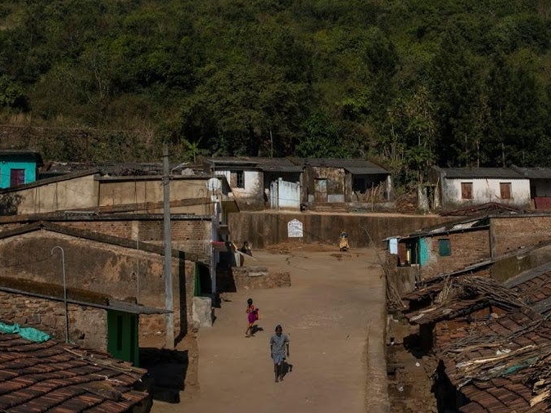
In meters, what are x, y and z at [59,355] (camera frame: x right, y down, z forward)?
(-3.25, 2.24, 12.62)

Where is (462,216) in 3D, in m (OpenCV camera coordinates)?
(8.79, 0.46, 39.95)

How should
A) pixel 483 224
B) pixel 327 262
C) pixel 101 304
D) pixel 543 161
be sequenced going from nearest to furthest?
1. pixel 101 304
2. pixel 483 224
3. pixel 327 262
4. pixel 543 161

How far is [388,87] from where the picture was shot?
5342cm

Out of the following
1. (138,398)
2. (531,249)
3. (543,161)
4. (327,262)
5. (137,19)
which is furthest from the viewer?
(137,19)

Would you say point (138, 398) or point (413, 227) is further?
point (413, 227)

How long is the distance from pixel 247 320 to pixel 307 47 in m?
38.2

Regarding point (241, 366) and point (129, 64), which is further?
point (129, 64)

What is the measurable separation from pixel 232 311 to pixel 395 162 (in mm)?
24229

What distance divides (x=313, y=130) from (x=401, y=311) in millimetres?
25737

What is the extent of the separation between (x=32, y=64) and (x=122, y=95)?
313 inches

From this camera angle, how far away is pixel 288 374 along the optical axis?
64.7 feet

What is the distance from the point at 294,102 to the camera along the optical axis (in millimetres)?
48628

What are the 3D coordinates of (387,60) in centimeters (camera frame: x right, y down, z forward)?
(761, -991, 5768)

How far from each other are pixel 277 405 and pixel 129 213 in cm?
950

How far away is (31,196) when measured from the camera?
101ft

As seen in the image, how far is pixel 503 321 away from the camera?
1519 centimetres

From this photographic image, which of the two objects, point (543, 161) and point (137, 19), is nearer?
point (543, 161)

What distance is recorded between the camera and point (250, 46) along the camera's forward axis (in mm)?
58446

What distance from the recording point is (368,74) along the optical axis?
187 feet

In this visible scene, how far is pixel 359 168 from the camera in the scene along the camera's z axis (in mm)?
44822

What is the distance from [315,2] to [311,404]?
58355 mm

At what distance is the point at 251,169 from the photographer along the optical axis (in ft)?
138
